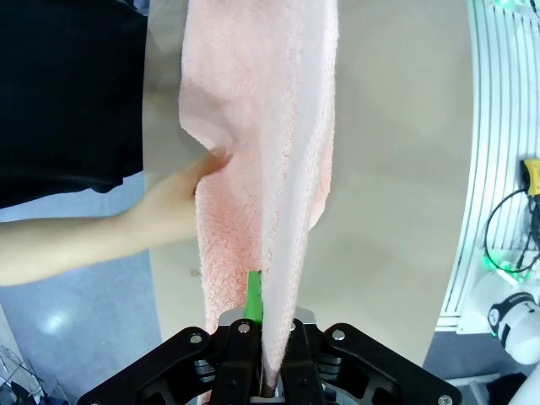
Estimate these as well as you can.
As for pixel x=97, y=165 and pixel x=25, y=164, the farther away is pixel x=97, y=165.
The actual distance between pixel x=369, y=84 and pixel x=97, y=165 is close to 19.2 inches.
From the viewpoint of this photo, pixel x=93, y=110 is 17.0 inches away.
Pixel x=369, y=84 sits 17.9 inches from the camera.
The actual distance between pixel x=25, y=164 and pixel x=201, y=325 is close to 18.5 inches.
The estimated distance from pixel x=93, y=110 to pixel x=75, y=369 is 110.4 inches.
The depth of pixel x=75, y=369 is 84.4 inches.
